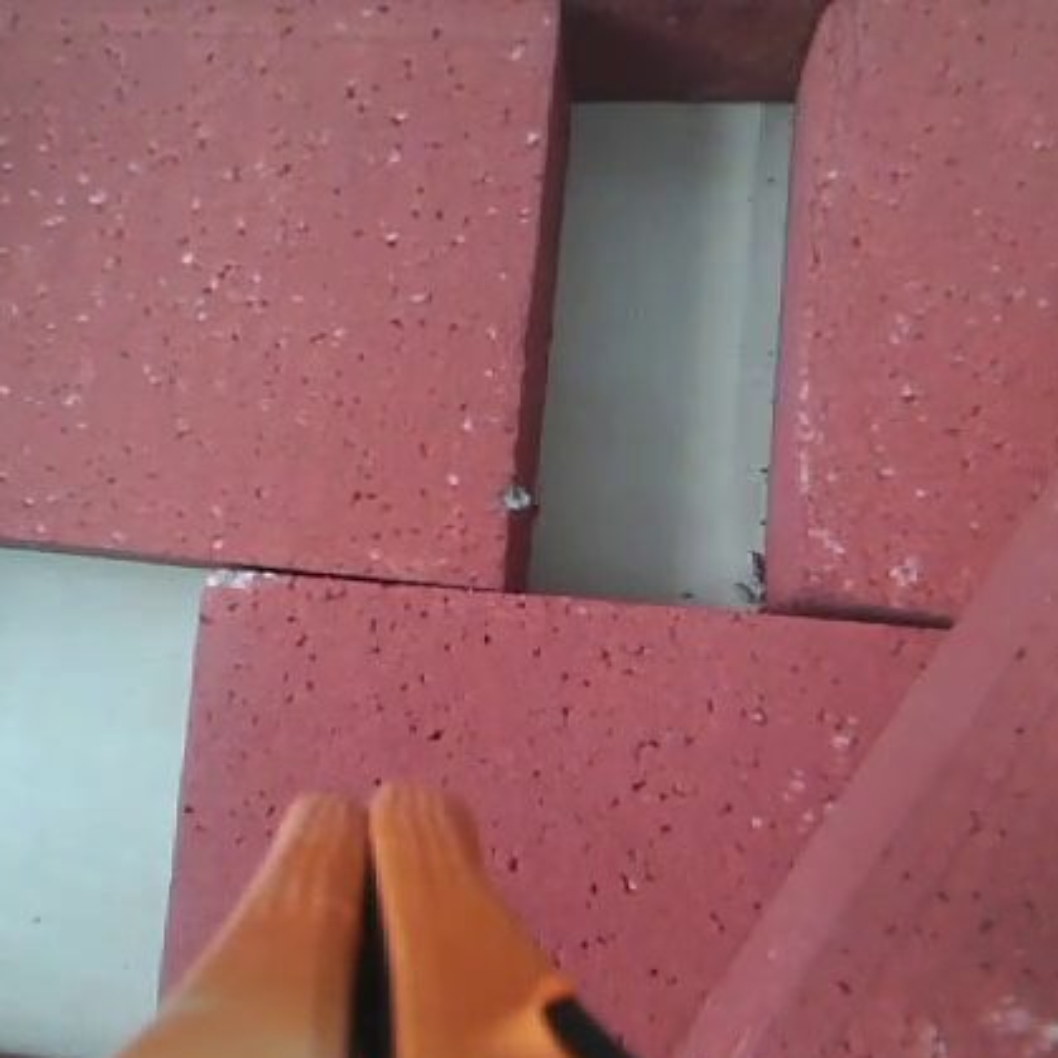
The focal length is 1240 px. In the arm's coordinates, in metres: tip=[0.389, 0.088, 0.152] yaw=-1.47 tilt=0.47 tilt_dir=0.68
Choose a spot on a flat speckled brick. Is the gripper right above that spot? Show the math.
Flat speckled brick: at (584, 736)
Spot straight below the gripper: (534, 743)
Offset right in the picture ≈ 0.009 m
Offset up in the picture ≈ 0.002 m
Picture right, in the arm's axes = (cos(yaw), sin(yaw)) = (cos(-1.47), sin(-1.47)) = (0.101, -0.995)
Picture up, in the arm's axes = (-sin(yaw), cos(yaw)) = (0.995, 0.101)
Move = offset right · picture right + offset up · picture up = 0.009 · (0.101, -0.995) + 0.002 · (0.995, 0.101) = (0.003, -0.009) m
Goal = tip + move = (0.389, 0.088) + (0.003, -0.009) = (0.392, 0.079) m
Distance to move = √(0.003² + (-0.009)²) = 0.009 m
Lined up (within 0.02 m)? 0.009 < 0.02, so yes
